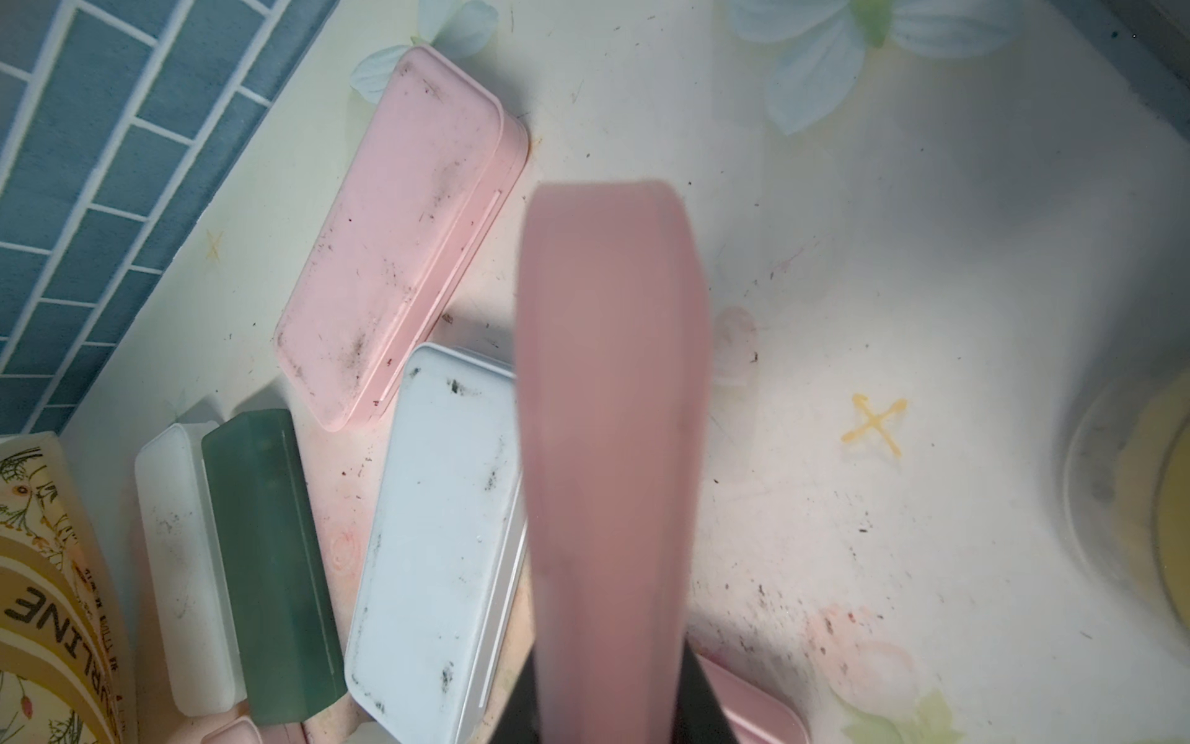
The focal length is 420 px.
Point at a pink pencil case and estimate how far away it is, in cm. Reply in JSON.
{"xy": [444, 148], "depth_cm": 21.5}
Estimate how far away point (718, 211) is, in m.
0.191
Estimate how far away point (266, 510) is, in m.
0.284
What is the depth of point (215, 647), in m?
0.300
